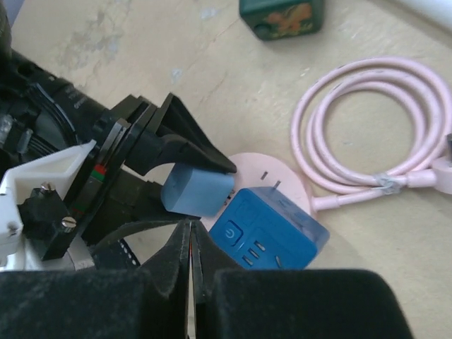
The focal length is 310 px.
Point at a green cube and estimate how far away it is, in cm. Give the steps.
Position in the image: (280, 19)
Edges: (244, 20), (323, 20)
Apparent span = 323 - 244 = 79 px
True span ≈ 6.3 cm
Distance = focal length · true span / apparent span = 310 · 6.3 / 79 = 24.7 cm
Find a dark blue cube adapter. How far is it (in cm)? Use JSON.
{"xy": [267, 233], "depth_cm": 18.5}
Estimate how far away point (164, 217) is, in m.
0.23
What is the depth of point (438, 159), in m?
0.21
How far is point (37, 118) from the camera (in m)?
0.17
